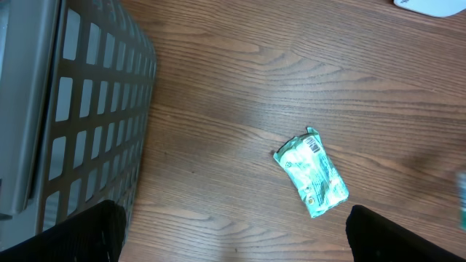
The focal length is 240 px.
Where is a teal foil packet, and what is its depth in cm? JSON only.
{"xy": [301, 157], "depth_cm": 35.7}
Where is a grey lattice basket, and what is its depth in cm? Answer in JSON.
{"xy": [71, 148], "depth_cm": 15.0}
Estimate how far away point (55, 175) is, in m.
0.14
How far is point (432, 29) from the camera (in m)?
0.35
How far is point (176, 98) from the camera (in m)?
0.37
